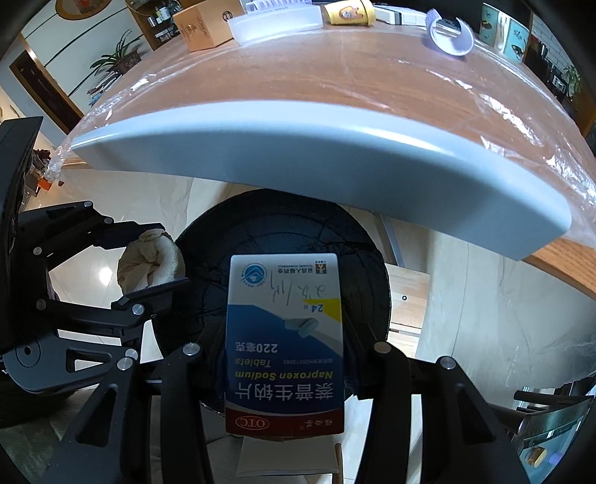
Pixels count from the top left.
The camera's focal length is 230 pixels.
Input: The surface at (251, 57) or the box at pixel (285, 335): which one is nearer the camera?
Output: box at pixel (285, 335)
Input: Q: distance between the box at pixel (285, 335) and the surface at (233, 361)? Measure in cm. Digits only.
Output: 2.2
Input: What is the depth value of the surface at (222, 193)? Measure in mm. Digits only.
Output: 1090
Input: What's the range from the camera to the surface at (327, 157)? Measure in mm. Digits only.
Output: 63
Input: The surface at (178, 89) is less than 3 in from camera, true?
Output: Nope
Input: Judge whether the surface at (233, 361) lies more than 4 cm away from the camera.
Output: Yep
